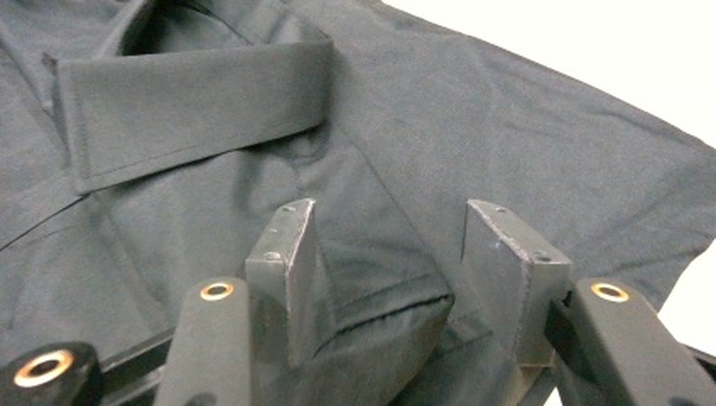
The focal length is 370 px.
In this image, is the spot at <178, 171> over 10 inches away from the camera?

no

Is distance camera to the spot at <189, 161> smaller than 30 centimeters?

yes

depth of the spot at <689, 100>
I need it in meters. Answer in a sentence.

The distance from the camera to the spot at <689, 100> is 0.200 meters.

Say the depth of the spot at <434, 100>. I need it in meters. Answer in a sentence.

The camera is separated from the spot at <434, 100> by 0.203 meters.

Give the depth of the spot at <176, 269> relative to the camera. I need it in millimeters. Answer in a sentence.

In camera coordinates, the spot at <176, 269> has a depth of 149 millimeters.

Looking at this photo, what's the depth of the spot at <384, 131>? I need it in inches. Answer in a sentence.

The range from the camera to the spot at <384, 131> is 7.9 inches.

